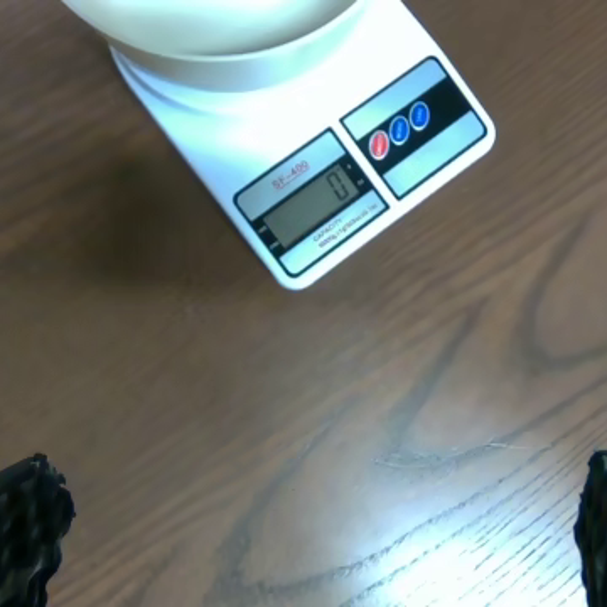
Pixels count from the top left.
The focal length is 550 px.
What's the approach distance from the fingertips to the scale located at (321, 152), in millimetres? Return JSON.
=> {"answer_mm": 234}
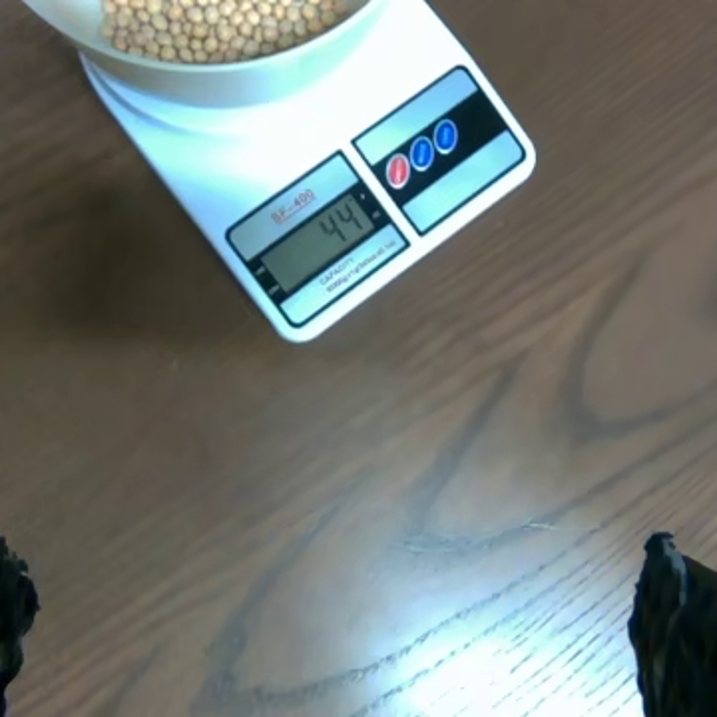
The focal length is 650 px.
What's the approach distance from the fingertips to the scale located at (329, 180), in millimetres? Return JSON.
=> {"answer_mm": 233}
